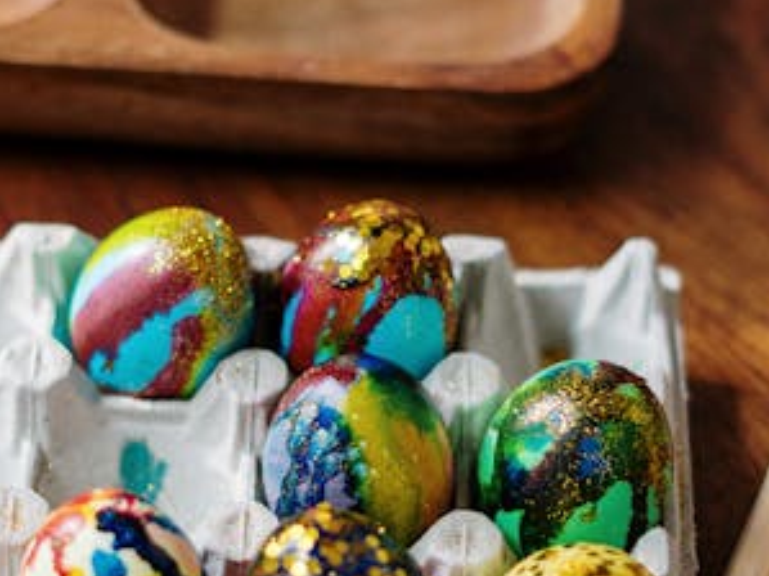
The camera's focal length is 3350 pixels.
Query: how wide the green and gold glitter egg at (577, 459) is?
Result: Roughly 4.4 centimeters.
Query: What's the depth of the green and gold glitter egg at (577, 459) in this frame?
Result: Roughly 75.7 centimeters.
